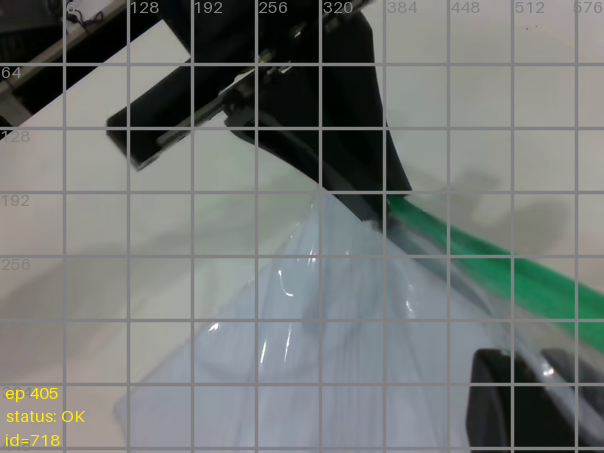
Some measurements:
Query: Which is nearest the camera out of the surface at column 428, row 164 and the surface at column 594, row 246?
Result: surface at column 594, row 246
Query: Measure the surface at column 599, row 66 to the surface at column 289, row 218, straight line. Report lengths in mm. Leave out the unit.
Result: 232
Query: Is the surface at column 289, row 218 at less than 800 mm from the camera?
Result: Yep
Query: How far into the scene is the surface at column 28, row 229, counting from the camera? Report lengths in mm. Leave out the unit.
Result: 578
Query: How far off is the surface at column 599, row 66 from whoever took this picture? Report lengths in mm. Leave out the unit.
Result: 384
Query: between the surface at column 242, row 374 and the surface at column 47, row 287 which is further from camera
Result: surface at column 47, row 287
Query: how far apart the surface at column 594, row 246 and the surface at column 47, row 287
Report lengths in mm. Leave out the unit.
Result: 422
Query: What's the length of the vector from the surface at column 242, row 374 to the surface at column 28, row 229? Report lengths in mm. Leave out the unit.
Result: 338
